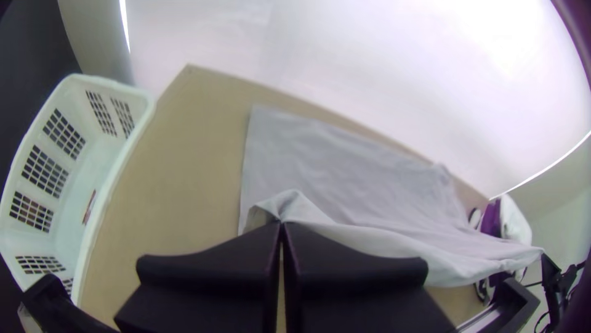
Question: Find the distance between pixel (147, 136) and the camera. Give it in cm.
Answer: 34.7 cm

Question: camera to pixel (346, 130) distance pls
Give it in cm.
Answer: 47.1 cm

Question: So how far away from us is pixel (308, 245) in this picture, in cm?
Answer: 6.4 cm

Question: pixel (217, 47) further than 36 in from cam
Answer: No

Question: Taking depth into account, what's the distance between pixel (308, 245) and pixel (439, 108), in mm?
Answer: 636 mm

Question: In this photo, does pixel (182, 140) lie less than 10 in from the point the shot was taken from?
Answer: No

